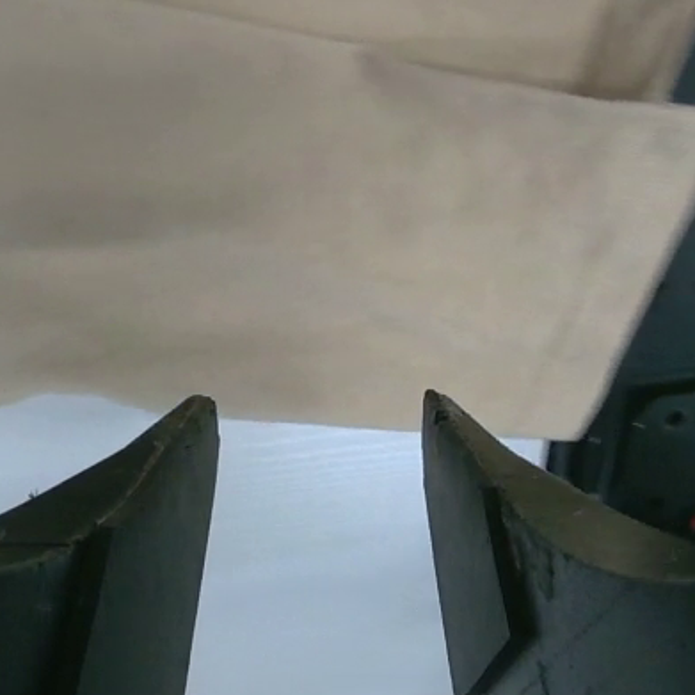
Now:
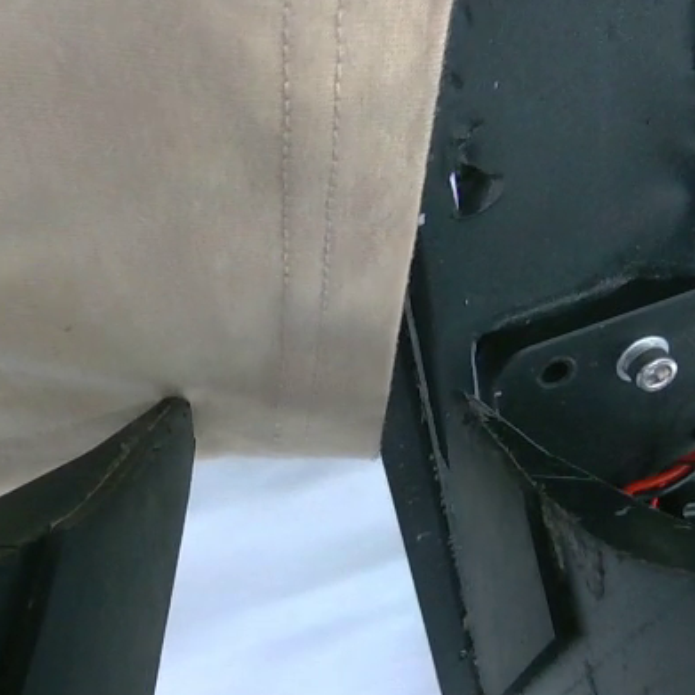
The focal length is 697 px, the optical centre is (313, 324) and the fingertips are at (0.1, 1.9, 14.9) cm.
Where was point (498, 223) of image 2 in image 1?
[659, 315]
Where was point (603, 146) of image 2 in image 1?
out of view
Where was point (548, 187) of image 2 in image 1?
[693, 300]
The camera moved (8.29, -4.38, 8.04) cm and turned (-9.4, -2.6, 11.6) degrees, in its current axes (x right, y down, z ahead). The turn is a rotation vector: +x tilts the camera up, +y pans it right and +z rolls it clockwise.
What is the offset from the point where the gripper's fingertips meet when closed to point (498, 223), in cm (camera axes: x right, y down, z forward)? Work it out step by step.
Same point in image 1: (659, 315)
Lens distortion: small
Without the rotation = (659, 315) rotated by (9.4, 2.6, -11.6) degrees = (687, 122)
Disparity in x = 687 − 498 = 189 px
Pixels from centre = 687 − 313 = 374 px
Depth = (focal length × move right − pixels from centre × move ahead) / disparity = (697 × 8.29 − 374 × 8.04) / 189 = (5778.13 − 3006.96) / 189 = 2771.17 / 189 = 14.7 cm
Right of the camera = (x − centre x) × depth / focal length = (498 − 313) × 14.7 / 697 = 3.9 cm
Down from the camera = (y − centre y) × depth / focal length = (223 − 324) × 14.7 / 697 = -2.1 cm
From the fingertips = (right, down, depth) − fingertips = (3.9, -2.1, 14.7) − (0.1, 1.9, 14.9) = (3.8, -4.0, -0.2) cm
Between the fingers? no
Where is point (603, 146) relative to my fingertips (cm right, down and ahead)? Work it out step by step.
Same point in image 1: out of view, so can't triangulate
Depth by eye ≈ 13.3 cm
Right of the camera = (x − centre x) × depth / focal length = (603 − 313) × 13.3 / 697 = 5.5 cm
Down from the camera = (y − centre y) × depth / focal length = (146 − 324) × 13.3 / 697 = -3.4 cm
From the fingertips = (right, down, depth) − fingertips = (5.5, -3.4, 13.3) − (0.1, 1.9, 14.9) = (5.4, -5.3, -1.6) cm
Between the fingers? no
